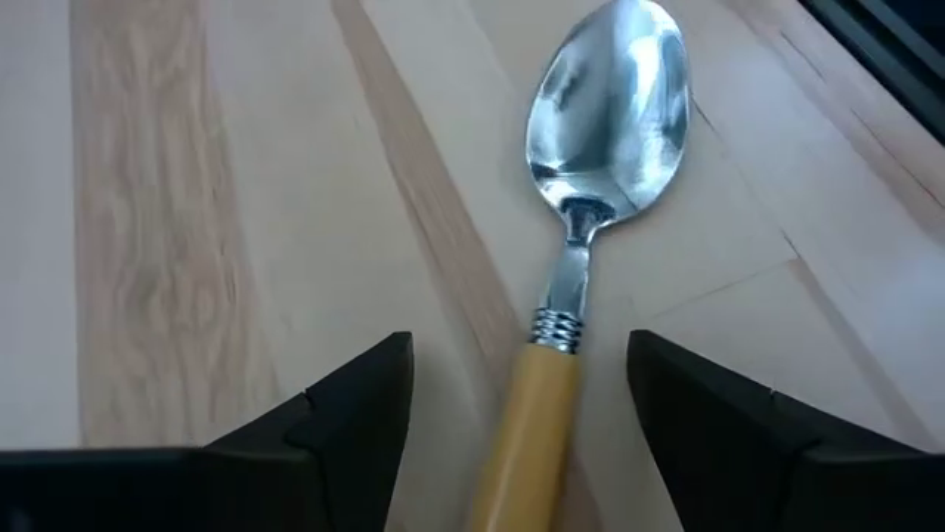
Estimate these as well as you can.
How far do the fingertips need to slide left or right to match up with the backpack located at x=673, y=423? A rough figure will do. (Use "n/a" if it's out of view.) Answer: n/a
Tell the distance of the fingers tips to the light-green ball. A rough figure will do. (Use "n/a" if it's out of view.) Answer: n/a
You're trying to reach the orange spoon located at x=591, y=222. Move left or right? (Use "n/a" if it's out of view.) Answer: Right.
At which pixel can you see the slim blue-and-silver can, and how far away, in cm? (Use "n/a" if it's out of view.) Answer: n/a
